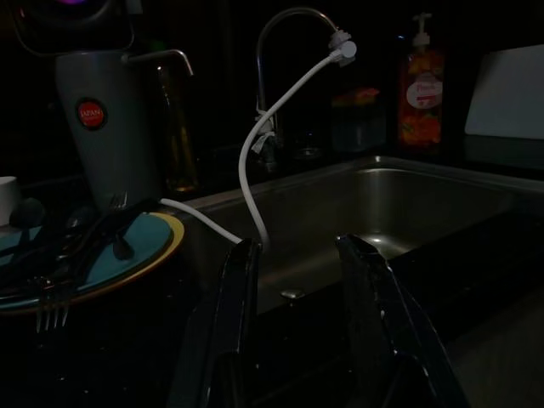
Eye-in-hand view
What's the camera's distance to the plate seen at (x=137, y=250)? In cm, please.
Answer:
36.8cm
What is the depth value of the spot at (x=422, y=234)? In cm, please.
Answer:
70.4cm
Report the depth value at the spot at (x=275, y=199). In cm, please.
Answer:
68.5cm
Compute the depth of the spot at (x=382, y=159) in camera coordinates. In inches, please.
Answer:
30.8in
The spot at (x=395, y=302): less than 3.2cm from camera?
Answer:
no
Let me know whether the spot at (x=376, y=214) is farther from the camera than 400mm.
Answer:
yes
